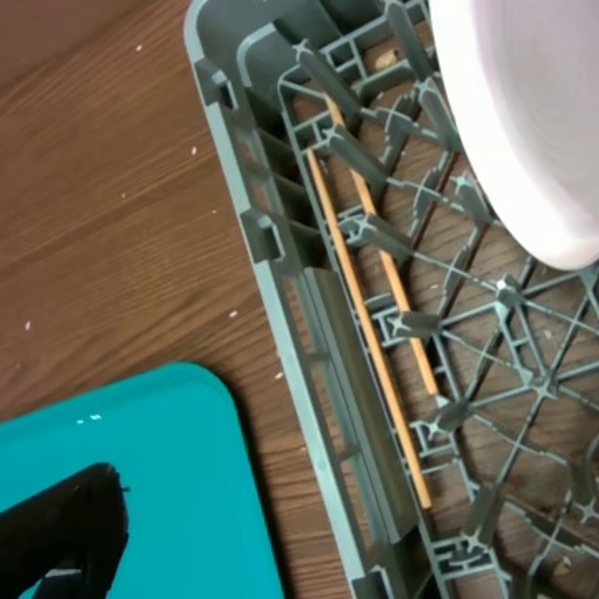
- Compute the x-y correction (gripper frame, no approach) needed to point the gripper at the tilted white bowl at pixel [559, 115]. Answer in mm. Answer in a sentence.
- In the gripper's frame, pointing the fingers straight at the tilted white bowl at pixel [559, 115] calls for a shift of 78mm to the right and 46mm up.
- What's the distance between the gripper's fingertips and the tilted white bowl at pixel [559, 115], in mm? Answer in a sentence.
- Distance from the claw tips to the tilted white bowl at pixel [559, 115] is estimated at 198mm.
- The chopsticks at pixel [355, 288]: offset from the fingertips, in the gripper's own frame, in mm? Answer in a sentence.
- The hand-frame displacement from the fingertips to the chopsticks at pixel [355, 288] is 17mm to the left, 67mm down and 244mm forward.
